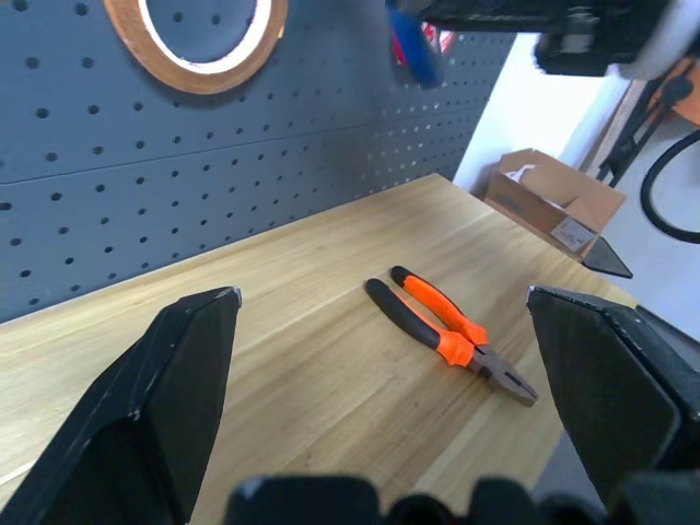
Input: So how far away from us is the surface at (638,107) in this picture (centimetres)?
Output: I'd estimate 123.5 centimetres.
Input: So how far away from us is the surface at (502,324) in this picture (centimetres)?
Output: I'd estimate 38.6 centimetres.
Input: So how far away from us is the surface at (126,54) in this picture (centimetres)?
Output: I'd estimate 22.6 centimetres.
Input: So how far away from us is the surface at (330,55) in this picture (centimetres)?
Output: I'd estimate 33.0 centimetres.
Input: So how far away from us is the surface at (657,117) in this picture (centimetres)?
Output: I'd estimate 121.0 centimetres.
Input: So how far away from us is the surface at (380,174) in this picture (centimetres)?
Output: I'd estimate 49.6 centimetres.
